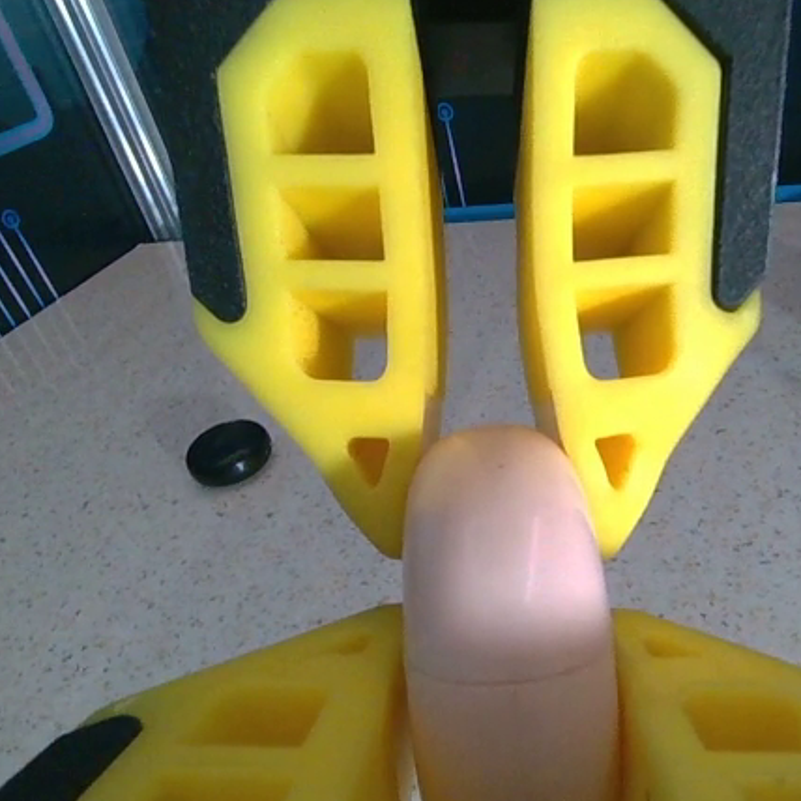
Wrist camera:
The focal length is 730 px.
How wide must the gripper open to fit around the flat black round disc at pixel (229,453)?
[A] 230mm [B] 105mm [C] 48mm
[C] 48mm

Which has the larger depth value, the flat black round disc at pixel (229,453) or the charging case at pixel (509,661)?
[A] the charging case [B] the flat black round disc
[B] the flat black round disc

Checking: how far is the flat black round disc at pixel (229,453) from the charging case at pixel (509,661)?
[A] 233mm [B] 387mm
[B] 387mm

